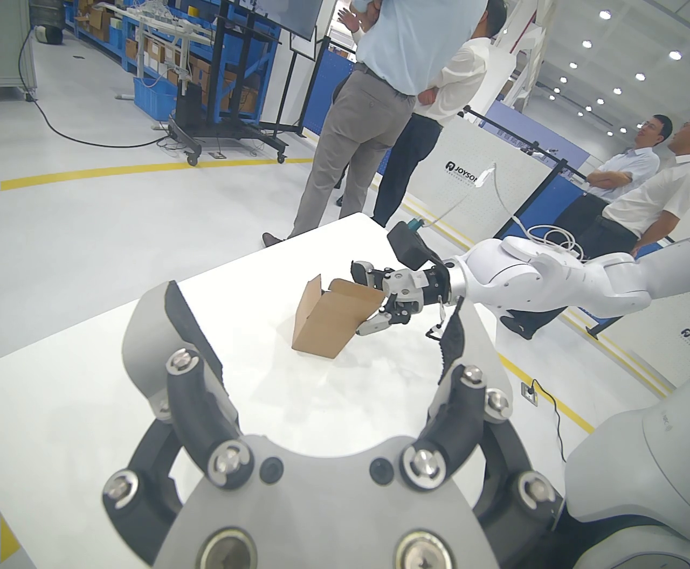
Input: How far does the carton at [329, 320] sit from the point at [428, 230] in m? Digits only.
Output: 2.97
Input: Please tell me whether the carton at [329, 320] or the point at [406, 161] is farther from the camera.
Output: point at [406, 161]
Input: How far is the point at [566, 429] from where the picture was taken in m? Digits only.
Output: 1.49
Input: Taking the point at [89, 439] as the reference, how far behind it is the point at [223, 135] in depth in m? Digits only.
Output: 2.02
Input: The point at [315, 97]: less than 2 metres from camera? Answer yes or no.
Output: no
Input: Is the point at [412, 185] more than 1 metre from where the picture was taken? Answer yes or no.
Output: yes
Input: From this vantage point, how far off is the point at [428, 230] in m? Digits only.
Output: 3.02
